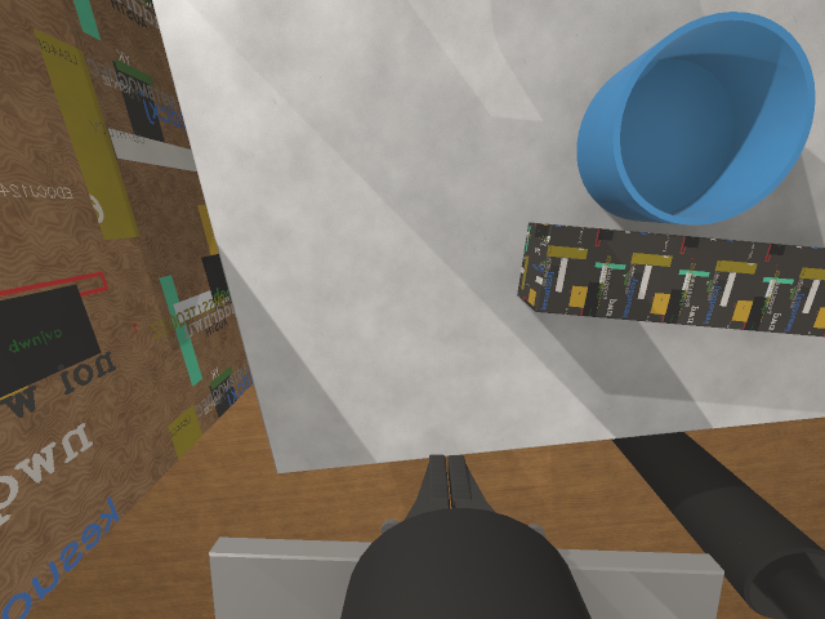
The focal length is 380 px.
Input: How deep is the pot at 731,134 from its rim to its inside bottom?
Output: ~5 cm
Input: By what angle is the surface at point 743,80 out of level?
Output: ~89°
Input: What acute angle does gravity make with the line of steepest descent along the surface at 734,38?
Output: ~1°
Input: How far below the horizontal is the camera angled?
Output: ~75°
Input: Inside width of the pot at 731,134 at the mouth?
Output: ~11 cm
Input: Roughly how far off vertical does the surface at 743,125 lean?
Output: ~1°
